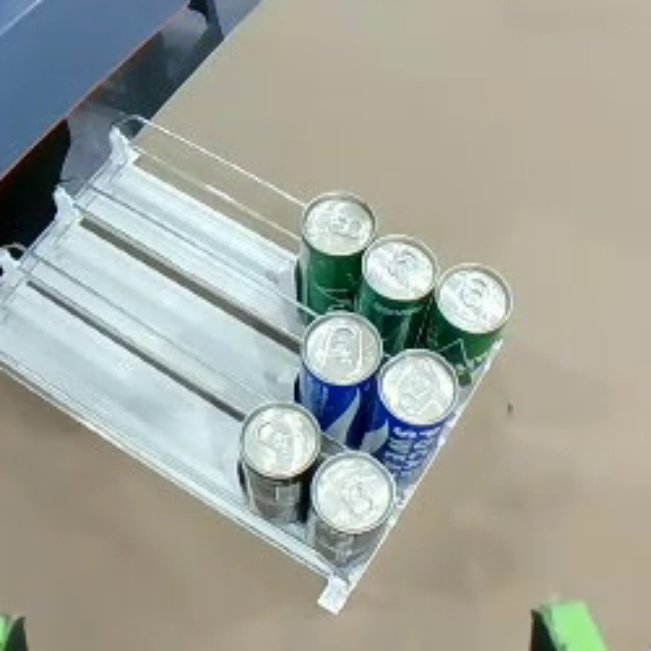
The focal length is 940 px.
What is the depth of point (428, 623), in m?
0.654
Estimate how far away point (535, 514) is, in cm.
69.1
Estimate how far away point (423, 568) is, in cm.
67.2
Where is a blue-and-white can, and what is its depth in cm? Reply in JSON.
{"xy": [415, 404], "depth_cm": 57.5}
